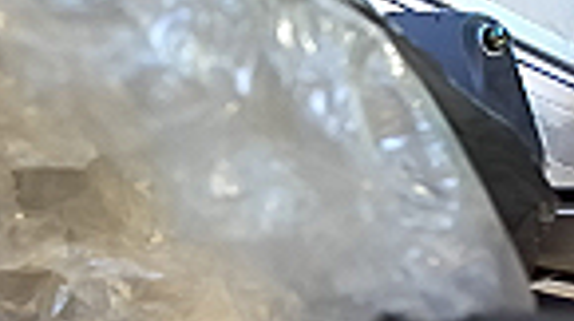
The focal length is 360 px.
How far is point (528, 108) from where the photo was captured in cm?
61.2

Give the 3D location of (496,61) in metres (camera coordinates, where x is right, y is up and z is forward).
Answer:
(0.344, 0.163, 0.600)

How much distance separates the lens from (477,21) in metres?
0.596

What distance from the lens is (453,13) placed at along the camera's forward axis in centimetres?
59.0

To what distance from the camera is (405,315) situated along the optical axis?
11.1cm

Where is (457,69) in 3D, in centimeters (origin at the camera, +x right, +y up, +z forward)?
(27.2, 14.6, 58.3)

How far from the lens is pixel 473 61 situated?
590mm

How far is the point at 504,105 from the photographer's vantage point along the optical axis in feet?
1.978

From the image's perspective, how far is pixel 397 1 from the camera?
90.5 cm

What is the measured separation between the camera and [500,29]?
59.9 centimetres

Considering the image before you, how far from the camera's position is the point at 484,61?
0.595m
